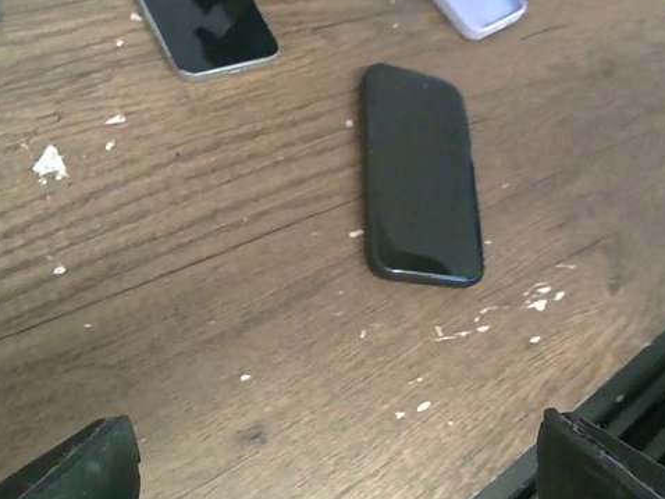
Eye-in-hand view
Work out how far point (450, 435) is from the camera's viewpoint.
approximately 29.6cm
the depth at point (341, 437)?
approximately 27.5cm
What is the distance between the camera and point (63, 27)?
approximately 30.7cm
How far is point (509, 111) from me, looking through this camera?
approximately 41.2cm
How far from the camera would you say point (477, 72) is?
approximately 41.6cm
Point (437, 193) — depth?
approximately 34.3cm
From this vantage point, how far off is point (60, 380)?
approximately 24.0cm
